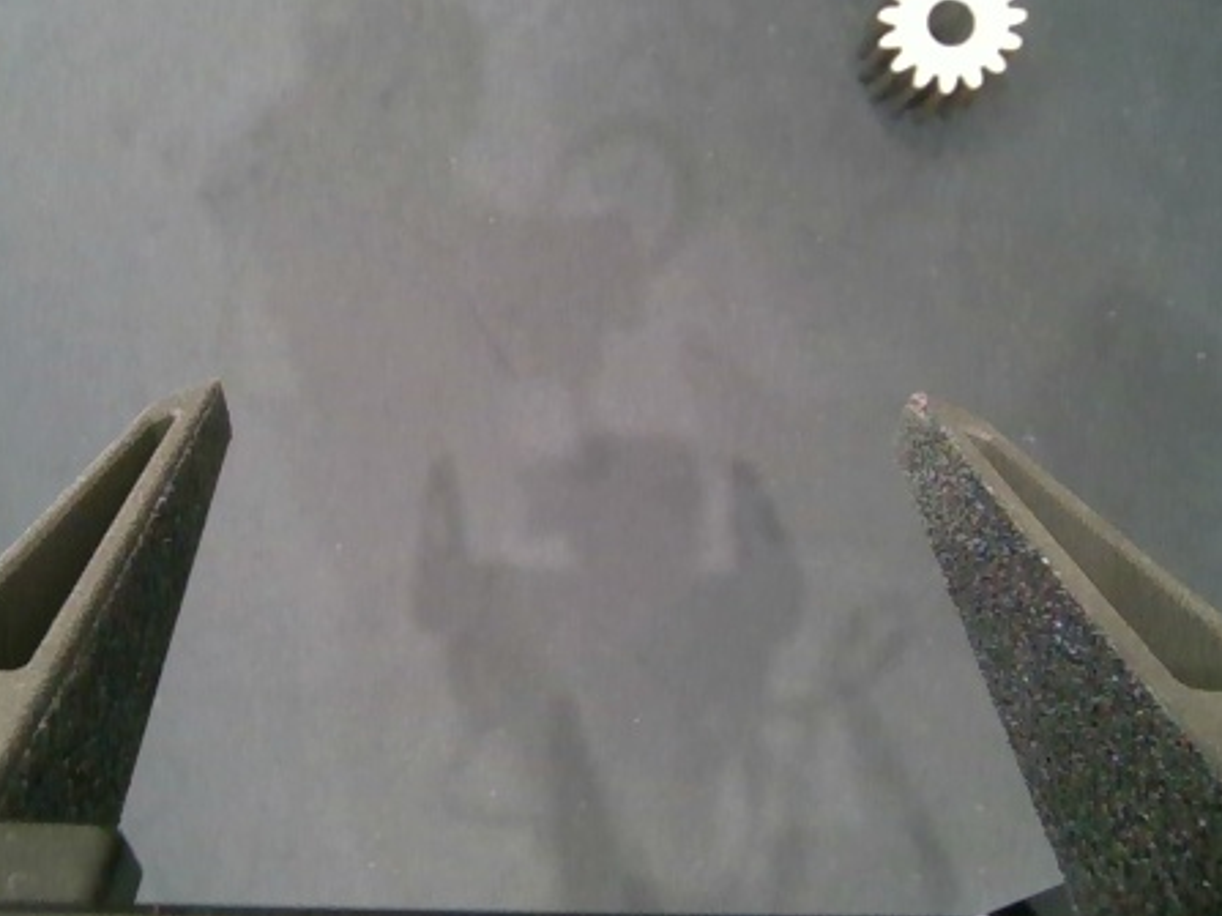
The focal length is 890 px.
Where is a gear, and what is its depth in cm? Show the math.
Pixel: (941, 42)
Opposite edges: (886, 9), (1005, 56)
Span in pixels = √((1005 - 886)² + (56 - 9)²) = 128 px
Real span ≈ 3.9 cm
Depth = focal length × real span / span in pixels = 890 × 3.9 / 128 = 27.1 cm
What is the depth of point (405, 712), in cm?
32.2
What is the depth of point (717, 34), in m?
0.301
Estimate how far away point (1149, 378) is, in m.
0.291
